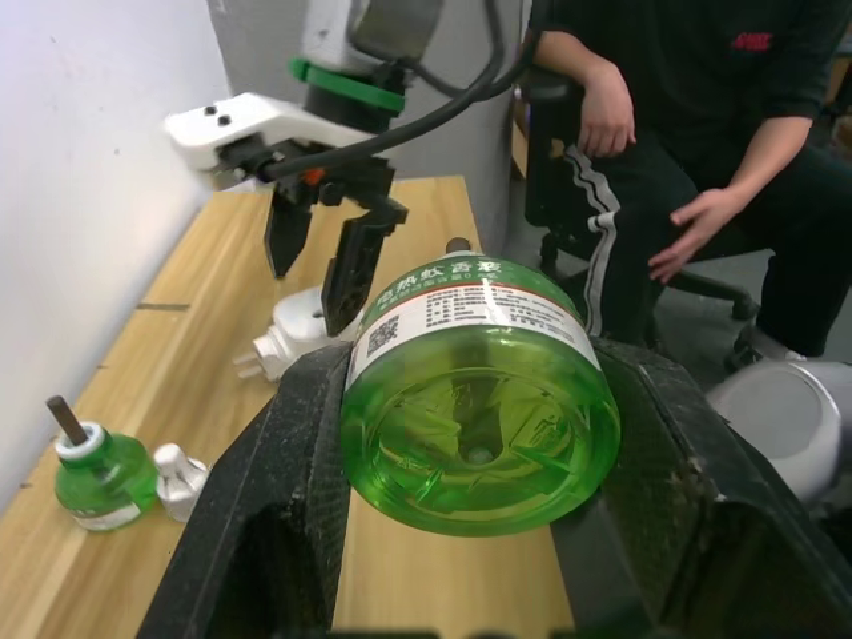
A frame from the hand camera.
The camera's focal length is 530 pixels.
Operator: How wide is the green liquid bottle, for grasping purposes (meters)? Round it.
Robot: 0.04 m
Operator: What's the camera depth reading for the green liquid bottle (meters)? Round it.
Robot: 0.07 m
